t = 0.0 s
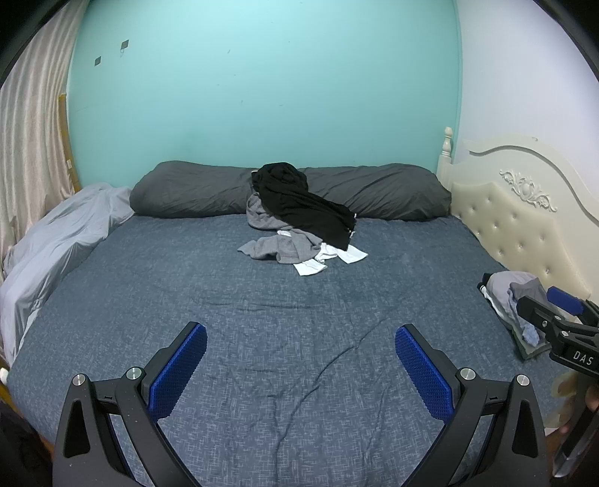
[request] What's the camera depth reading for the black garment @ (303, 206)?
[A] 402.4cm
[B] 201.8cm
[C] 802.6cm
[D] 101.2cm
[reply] D
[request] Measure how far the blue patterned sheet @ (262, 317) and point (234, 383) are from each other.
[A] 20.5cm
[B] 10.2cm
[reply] A
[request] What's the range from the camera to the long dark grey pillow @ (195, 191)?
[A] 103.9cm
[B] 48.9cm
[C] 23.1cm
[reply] A
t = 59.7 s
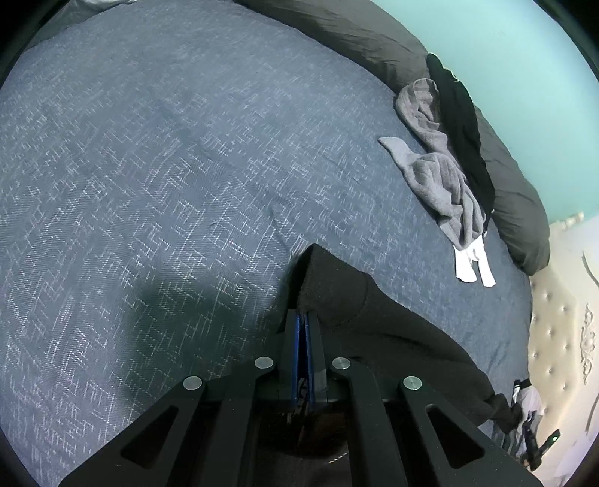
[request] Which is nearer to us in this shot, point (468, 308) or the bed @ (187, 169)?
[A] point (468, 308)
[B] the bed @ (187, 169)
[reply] B
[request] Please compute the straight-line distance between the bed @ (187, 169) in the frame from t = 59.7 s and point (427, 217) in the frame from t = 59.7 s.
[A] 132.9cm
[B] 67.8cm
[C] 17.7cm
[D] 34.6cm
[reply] D
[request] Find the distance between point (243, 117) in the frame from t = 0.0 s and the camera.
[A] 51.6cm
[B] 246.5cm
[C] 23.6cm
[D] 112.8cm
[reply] D
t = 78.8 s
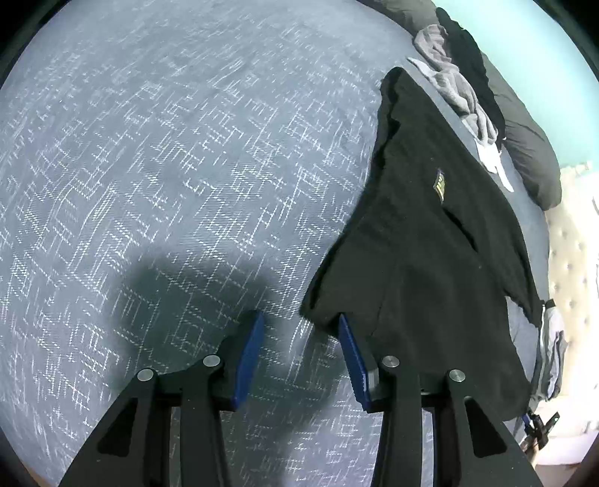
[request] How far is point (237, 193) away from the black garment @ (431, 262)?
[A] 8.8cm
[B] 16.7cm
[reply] B
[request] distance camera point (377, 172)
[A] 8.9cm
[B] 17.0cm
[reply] B
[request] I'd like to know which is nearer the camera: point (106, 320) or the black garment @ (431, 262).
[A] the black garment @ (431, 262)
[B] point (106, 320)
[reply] B
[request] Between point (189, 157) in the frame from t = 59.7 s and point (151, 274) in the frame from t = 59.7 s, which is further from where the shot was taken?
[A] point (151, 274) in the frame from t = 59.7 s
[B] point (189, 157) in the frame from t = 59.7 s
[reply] B
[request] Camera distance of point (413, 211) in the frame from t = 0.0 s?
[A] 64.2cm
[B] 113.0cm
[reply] B
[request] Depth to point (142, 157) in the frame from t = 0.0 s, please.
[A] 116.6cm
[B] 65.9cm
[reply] A
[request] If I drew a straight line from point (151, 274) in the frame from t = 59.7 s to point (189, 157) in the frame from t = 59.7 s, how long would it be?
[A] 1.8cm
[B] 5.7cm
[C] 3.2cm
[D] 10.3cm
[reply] D
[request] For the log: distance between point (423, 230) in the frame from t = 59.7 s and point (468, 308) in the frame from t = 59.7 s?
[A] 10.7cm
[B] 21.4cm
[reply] B
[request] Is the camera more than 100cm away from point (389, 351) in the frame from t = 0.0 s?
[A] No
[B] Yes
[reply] A
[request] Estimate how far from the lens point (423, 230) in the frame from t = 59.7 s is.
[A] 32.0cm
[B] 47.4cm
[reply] A
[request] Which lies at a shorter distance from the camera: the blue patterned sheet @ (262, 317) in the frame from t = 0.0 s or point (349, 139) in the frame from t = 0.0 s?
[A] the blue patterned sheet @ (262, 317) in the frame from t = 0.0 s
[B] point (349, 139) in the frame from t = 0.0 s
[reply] A
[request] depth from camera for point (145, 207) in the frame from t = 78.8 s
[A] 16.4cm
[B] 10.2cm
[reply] B
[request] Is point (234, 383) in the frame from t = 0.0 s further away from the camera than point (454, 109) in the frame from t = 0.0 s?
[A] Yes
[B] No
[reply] B
